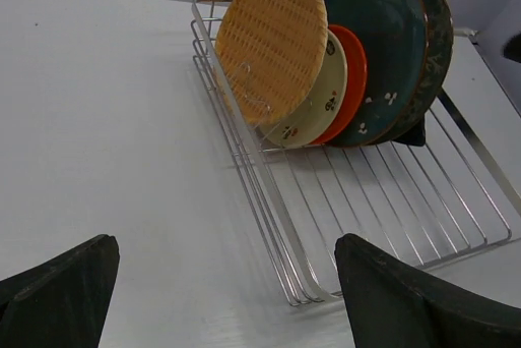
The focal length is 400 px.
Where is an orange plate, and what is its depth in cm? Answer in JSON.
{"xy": [355, 56], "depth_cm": 45.6}
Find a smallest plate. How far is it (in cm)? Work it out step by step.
Location: (315, 114)
Edges: (280, 146), (346, 55)
Size in pixels = √((346 - 280)² + (146 - 55)²) = 112 px
Physical size ≈ 13.4 cm
Depth = focal length × physical size / size in pixels = 400 × 13.4 / 112 = 47.9 cm
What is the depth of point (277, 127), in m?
0.520
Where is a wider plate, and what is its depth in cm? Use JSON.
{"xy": [374, 0], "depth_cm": 44.8}
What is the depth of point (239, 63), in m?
0.496
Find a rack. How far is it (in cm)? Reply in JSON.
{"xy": [437, 204], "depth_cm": 56.9}
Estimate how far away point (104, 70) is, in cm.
52.3
